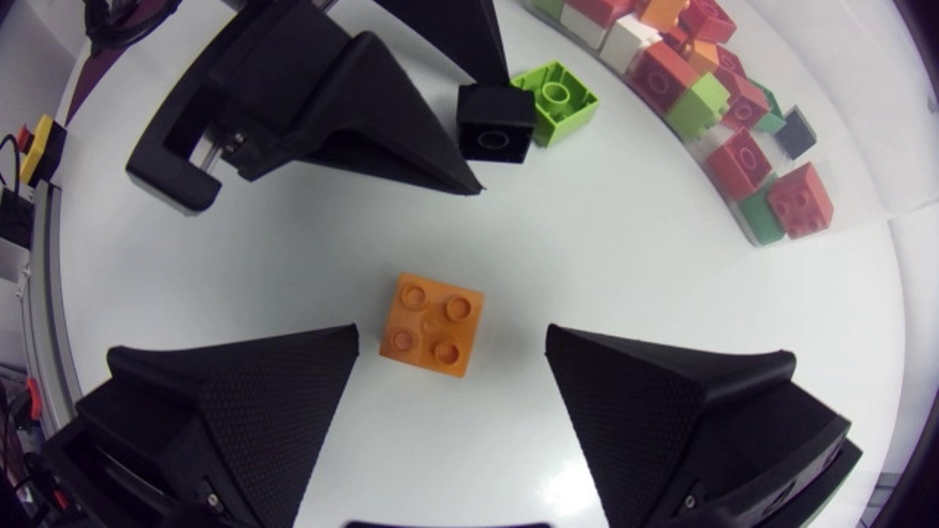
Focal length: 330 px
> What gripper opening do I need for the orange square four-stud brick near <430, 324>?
It's about 31 mm across.
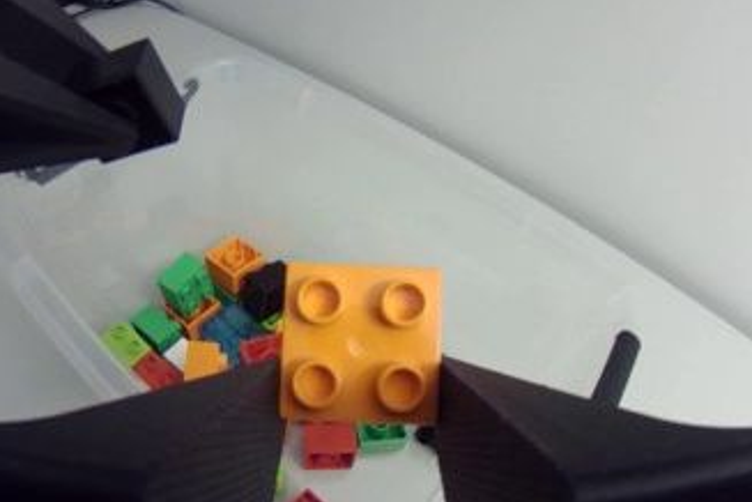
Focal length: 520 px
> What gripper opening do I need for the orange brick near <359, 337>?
It's about 29 mm across.
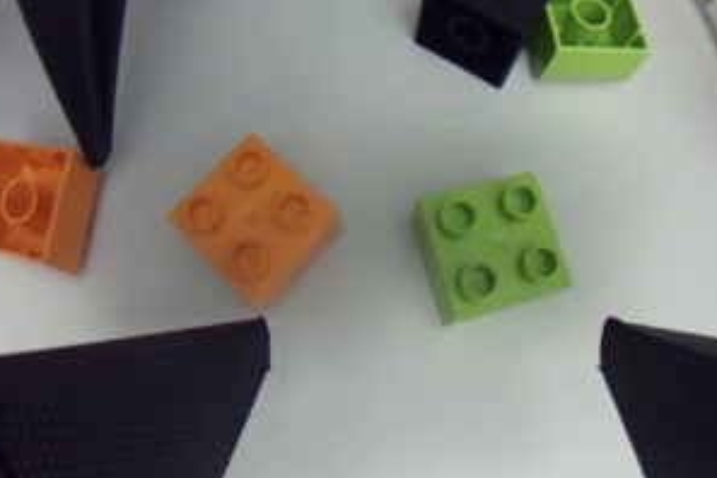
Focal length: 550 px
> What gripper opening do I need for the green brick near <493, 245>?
It's about 32 mm across.
